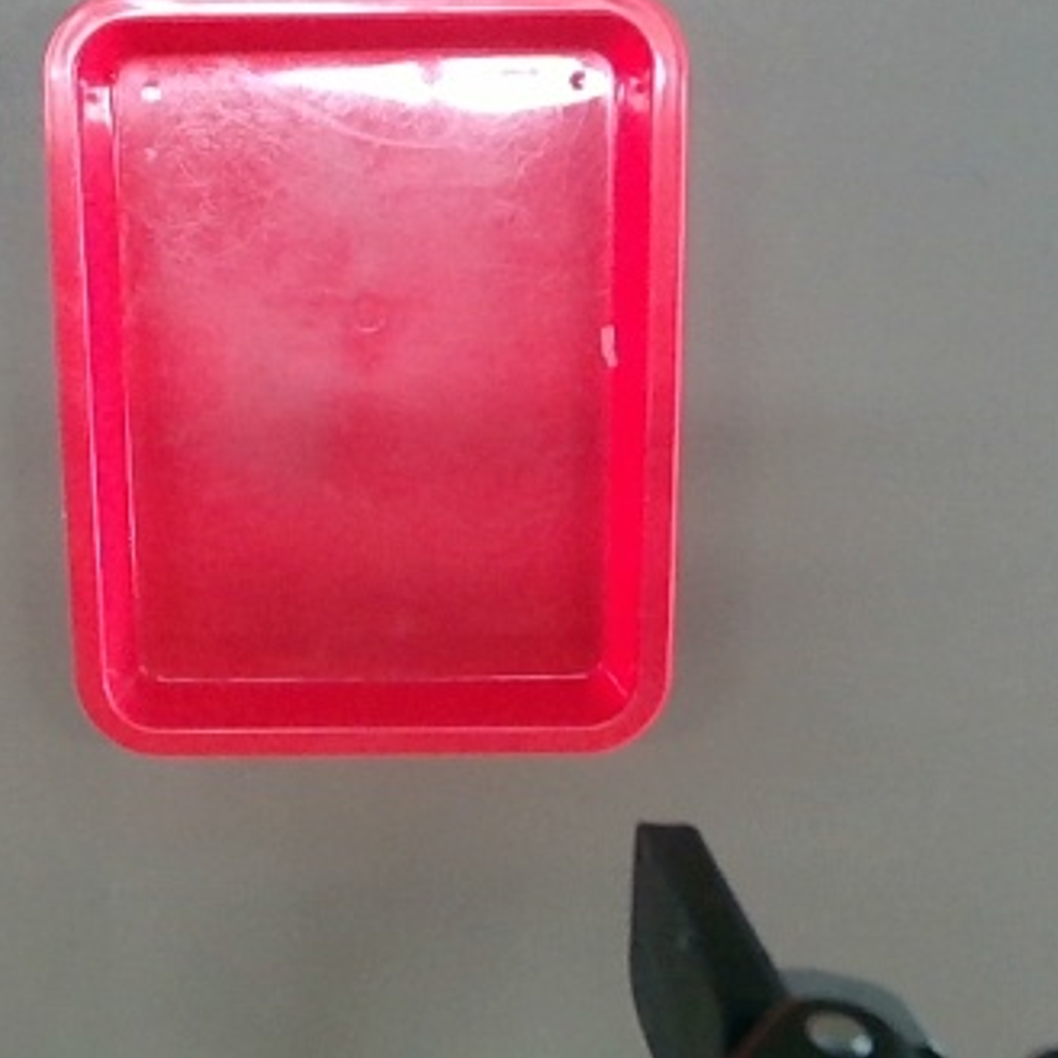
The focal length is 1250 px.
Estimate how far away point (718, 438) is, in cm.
56.2
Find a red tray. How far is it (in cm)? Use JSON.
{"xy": [75, 361], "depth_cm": 53.0}
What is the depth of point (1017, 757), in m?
0.584
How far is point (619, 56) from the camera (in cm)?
52.8
